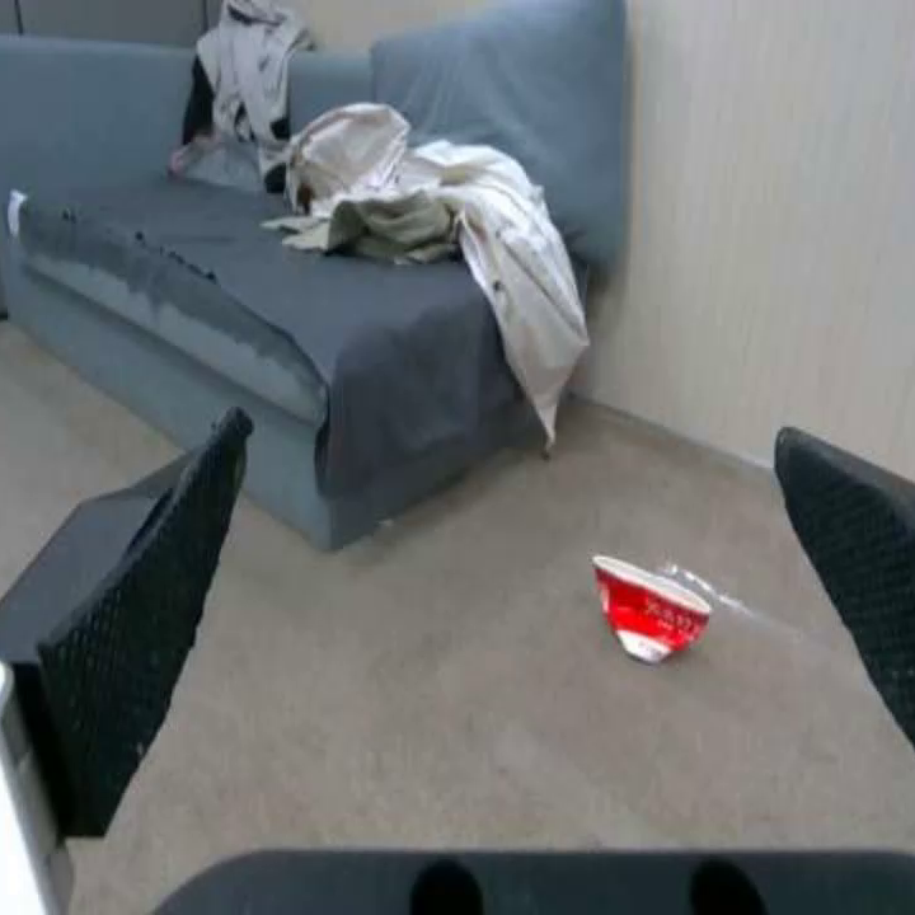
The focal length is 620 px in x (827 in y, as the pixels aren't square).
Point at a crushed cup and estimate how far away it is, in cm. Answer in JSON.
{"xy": [650, 606], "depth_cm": 81.6}
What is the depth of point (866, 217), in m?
1.056
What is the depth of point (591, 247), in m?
1.264
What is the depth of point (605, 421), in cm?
139.4
